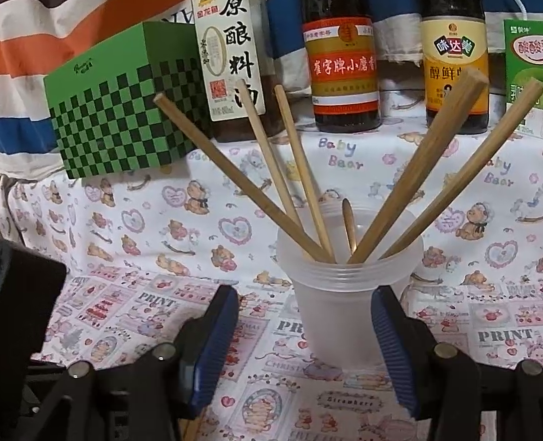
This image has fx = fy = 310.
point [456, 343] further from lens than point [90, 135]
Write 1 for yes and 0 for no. 0
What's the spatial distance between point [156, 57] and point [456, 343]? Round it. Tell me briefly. Looks like 0.35 metres.
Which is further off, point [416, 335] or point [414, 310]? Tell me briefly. Point [414, 310] is more distant.
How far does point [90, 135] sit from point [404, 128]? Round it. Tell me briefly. 0.31 metres
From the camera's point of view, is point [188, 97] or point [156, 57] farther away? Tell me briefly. Point [188, 97] is more distant.
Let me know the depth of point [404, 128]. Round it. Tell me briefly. I'd estimate 0.25 metres.
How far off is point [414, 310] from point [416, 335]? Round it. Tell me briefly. About 0.19 metres apart.
